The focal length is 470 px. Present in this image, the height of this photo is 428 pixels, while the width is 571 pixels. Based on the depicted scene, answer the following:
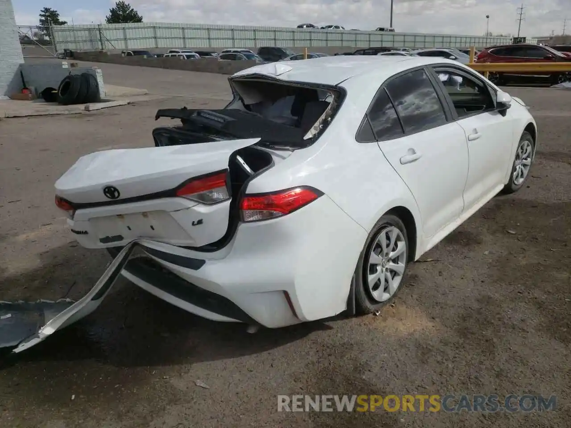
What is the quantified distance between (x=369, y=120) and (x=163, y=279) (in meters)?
1.67

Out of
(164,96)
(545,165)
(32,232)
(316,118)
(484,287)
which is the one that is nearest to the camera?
(316,118)

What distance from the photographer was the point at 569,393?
2504mm

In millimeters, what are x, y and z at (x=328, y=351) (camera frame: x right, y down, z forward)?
(262, 850, 2902)

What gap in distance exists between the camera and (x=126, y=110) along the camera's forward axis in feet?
44.1

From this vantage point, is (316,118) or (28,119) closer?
(316,118)

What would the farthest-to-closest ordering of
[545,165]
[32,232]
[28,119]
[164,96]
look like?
[164,96] → [28,119] → [545,165] → [32,232]

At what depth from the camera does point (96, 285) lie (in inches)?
115

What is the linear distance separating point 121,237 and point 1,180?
4991 mm

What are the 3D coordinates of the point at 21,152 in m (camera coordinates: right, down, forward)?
(-4.75, -1.11, 8.49)

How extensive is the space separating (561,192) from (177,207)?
494 cm

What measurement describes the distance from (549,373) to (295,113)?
7.60ft

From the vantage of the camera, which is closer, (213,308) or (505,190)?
(213,308)

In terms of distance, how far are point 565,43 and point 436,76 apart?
68.8m

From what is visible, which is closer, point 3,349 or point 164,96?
point 3,349

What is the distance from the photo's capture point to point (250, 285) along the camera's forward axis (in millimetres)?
2559

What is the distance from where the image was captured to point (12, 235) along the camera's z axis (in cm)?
483

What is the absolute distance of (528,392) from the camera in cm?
253

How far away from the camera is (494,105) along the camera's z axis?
461cm

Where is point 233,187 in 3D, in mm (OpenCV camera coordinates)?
(-306, -155, 2756)

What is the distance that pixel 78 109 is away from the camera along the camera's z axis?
13344 millimetres

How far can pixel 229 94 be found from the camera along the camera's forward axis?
17109mm

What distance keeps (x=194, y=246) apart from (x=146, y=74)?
26051 millimetres
